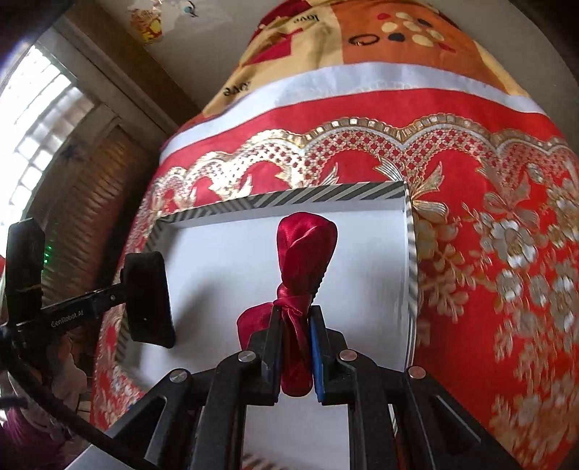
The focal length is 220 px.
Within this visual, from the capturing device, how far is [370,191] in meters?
0.168

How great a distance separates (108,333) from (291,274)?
450mm

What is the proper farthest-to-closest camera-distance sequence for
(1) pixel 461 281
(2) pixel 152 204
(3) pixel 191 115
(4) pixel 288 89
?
(3) pixel 191 115, (2) pixel 152 204, (4) pixel 288 89, (1) pixel 461 281

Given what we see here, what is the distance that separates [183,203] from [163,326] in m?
0.204

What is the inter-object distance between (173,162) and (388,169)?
0.379 m

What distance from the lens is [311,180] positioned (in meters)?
0.227

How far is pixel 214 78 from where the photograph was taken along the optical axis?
19.72 inches

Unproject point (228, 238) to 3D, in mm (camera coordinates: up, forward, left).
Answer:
(21, 253, 73)

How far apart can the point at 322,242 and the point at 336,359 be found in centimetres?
5.8

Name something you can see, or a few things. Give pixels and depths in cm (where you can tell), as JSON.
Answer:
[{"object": "red-and-gold cloth", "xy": [507, 289]}, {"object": "red bow", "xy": [302, 260], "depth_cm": 11.1}]

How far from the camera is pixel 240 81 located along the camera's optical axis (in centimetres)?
28.7

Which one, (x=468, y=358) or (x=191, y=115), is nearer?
(x=468, y=358)

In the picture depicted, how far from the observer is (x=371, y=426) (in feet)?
0.147

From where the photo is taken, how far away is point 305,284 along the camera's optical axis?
114mm

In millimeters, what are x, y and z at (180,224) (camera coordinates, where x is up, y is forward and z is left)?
(47, 297, 164)

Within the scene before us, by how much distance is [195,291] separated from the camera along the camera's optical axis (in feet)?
0.797

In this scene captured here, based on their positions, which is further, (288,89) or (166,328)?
(288,89)

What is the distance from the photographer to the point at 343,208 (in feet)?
0.644
